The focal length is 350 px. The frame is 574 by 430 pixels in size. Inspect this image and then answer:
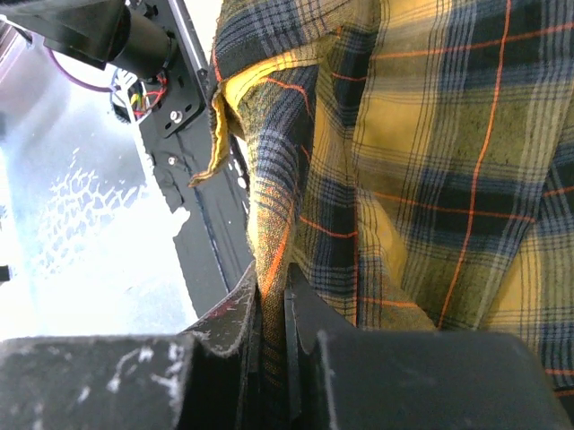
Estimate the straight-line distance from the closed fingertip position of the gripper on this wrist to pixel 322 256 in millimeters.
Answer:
29

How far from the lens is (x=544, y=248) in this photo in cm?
19.3

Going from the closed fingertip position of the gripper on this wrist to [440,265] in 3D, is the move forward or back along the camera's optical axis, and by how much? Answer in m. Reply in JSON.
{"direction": "forward", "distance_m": 0.074}

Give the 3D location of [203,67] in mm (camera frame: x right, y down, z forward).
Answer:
(-95, -170, 395)

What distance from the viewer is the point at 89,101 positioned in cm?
50.2

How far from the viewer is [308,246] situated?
0.537ft

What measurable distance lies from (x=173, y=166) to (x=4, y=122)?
48.2cm

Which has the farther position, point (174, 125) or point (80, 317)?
point (80, 317)

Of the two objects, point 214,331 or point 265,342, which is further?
point 265,342

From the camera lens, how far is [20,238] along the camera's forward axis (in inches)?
23.31

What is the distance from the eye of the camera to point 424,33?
224 millimetres

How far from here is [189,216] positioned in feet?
1.27

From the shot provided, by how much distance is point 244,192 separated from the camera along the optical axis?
354mm

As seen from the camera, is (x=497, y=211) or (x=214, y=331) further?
(x=497, y=211)

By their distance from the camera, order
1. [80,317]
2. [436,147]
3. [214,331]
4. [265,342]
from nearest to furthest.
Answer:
[214,331], [265,342], [436,147], [80,317]

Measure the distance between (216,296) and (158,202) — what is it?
138 mm

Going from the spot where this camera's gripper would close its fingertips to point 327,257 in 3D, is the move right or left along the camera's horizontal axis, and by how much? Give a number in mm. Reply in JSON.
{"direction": "right", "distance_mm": 24}

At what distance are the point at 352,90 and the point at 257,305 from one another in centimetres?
18.8

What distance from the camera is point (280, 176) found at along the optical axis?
0.414 ft

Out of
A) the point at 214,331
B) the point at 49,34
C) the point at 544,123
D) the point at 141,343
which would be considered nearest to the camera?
the point at 141,343

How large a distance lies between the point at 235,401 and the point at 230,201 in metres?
0.31

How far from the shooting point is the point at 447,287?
8.65 inches

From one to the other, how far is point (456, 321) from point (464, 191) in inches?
3.16

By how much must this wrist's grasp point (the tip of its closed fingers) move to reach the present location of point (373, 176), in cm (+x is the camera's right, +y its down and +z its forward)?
(6.4, -4.9, 9.8)

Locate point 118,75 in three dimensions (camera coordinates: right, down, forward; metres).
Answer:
(-0.226, -0.192, 0.467)

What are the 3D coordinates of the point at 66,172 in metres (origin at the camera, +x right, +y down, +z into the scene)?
(-0.332, -0.069, 0.524)
